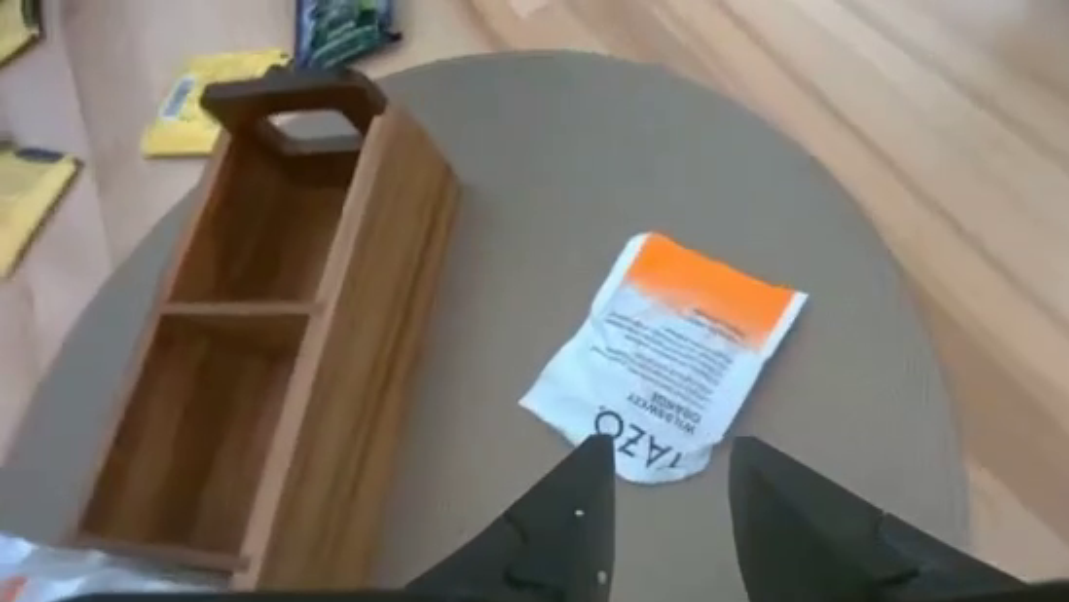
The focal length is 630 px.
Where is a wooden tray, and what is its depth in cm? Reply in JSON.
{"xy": [248, 451], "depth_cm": 23.5}
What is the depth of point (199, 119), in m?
0.33
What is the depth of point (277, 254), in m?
0.25
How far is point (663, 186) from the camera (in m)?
0.24
